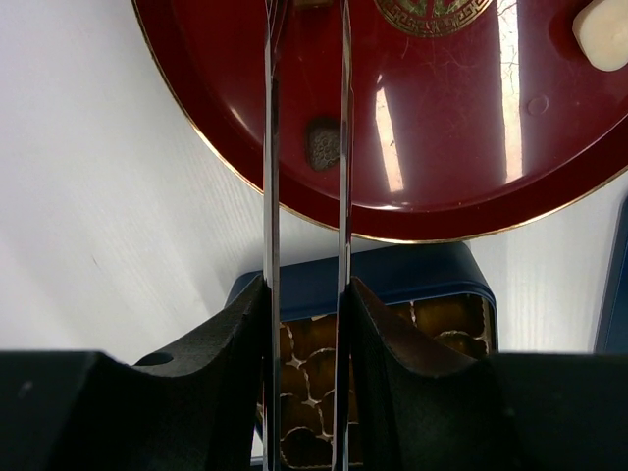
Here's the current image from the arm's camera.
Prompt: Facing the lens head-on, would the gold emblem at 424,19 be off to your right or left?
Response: left

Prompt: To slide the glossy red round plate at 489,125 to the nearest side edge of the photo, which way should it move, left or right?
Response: right

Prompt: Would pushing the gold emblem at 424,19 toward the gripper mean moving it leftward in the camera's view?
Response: yes

